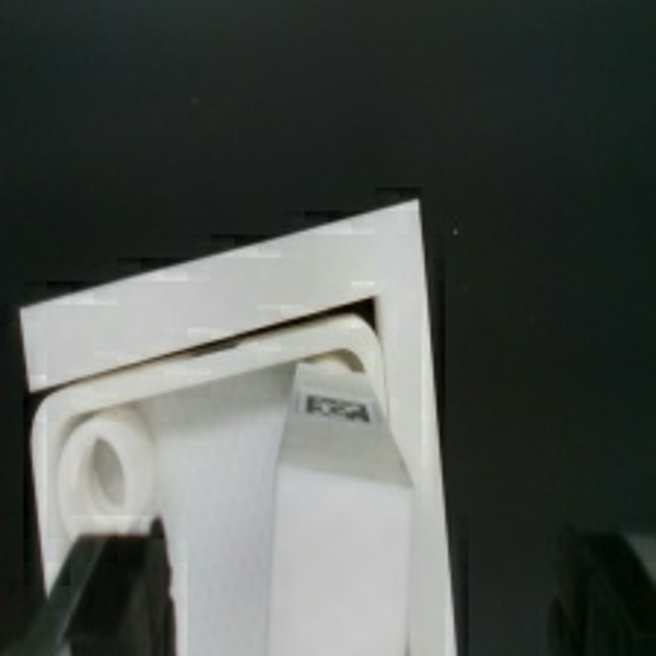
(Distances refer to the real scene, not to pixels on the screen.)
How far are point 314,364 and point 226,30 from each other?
10.1 cm

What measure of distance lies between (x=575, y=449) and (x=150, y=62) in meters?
0.234

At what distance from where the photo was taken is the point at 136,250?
0.737 ft

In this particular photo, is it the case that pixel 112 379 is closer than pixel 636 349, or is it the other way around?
pixel 112 379

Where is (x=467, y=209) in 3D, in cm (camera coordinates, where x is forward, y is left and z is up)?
(22.8, -6.6, 3.1)

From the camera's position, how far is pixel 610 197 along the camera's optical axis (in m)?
0.230

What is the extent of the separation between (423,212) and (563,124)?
0.073 meters

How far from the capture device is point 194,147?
0.224m

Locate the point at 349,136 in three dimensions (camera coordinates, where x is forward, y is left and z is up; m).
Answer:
(0.225, -0.008, 0.051)

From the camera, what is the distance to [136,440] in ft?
0.683

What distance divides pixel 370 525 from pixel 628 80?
0.685 ft

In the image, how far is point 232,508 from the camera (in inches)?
8.95

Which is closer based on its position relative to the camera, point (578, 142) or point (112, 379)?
point (112, 379)

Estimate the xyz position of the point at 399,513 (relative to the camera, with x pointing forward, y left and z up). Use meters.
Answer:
(0.101, -0.015, -0.023)

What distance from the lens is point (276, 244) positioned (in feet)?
0.660

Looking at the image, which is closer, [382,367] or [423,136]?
[382,367]

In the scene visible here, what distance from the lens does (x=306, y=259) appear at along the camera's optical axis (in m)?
0.202

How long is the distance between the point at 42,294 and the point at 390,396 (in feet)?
0.554

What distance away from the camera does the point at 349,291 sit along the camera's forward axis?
0.664 ft

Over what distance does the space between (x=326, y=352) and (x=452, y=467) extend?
3.01 inches

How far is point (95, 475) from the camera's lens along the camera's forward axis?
21.9cm
